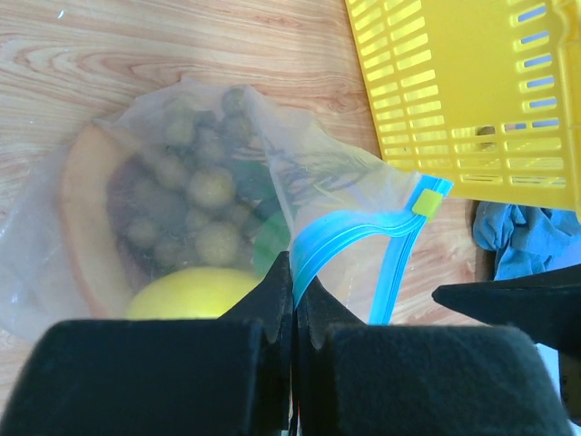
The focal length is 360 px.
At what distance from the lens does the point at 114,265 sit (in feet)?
1.02

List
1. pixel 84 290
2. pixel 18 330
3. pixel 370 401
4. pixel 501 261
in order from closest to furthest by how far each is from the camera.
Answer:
pixel 370 401 → pixel 18 330 → pixel 84 290 → pixel 501 261

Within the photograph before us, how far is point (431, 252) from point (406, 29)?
11.95 inches

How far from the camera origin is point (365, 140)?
43.8cm

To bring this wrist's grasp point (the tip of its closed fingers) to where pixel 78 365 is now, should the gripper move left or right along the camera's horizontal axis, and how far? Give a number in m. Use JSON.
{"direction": "left", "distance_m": 0.019}

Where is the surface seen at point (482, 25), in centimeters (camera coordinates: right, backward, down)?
(15.0, -28.1, -15.7)

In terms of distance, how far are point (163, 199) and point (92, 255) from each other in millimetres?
76

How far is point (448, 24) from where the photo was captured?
0.30 meters

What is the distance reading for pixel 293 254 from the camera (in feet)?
0.43

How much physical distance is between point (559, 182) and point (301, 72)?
0.26m

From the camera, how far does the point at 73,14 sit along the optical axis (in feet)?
0.89

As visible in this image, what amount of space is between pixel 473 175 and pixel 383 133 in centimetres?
12.3

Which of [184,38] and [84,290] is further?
[184,38]

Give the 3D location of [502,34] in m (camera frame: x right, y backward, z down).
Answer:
(0.159, -0.270, -0.144)

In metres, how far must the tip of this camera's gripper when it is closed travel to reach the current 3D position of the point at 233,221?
0.19

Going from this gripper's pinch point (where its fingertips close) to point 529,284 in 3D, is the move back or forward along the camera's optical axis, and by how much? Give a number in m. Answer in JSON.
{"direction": "forward", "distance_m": 0.033}

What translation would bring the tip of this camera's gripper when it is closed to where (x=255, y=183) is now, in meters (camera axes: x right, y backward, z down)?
(-0.038, -0.193, -0.054)

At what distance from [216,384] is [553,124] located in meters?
0.32

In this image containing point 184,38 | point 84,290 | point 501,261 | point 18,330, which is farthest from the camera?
point 501,261

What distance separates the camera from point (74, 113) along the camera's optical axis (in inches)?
10.83

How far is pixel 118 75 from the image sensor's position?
291mm

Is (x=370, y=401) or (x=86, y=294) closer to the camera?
(x=370, y=401)

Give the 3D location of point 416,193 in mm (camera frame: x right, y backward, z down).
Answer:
(61, -181, -14)

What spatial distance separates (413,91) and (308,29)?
13.5cm

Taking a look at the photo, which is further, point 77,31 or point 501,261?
point 501,261

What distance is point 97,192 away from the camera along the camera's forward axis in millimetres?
303

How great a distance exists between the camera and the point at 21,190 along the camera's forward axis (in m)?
0.26
